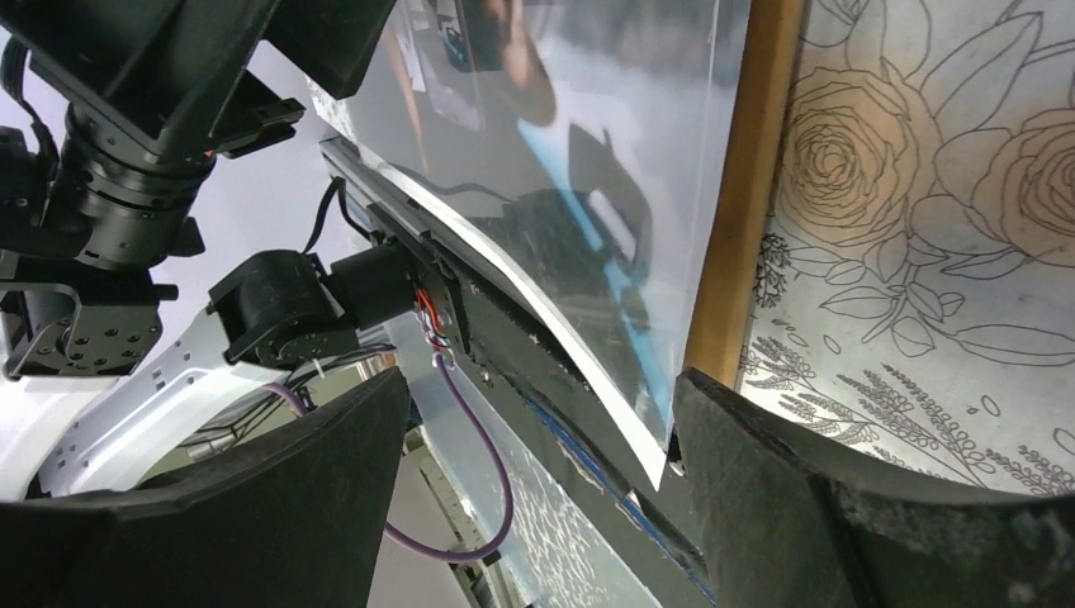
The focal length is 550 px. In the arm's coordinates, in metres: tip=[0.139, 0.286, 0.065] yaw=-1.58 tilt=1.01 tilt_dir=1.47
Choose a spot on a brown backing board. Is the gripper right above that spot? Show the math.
Brown backing board: pixel (748, 190)
Spot straight below the gripper: (694, 299)
Offset right in the image ~ 0.007 m
Offset up in the image ~ 0.042 m
Image right, in the arm's axes = (cos(yaw), sin(yaw)) = (cos(-1.58), sin(-1.58)) = (-0.009, -1.000)
Image up, in the arm's axes = (-sin(yaw), cos(yaw)) = (1.000, -0.009)
Move = offset right * image right + offset up * image up = 0.007 * (-0.009, -1.000) + 0.042 * (1.000, -0.009) = (0.042, -0.007) m
Target = tip + move = (0.139, 0.286) + (0.042, -0.007) = (0.181, 0.279) m
Length of the move = sqrt(0.042**2 + (-0.007)**2) = 0.043 m
Lined up (within 0.02 m)? 0.043 >= 0.02, so no
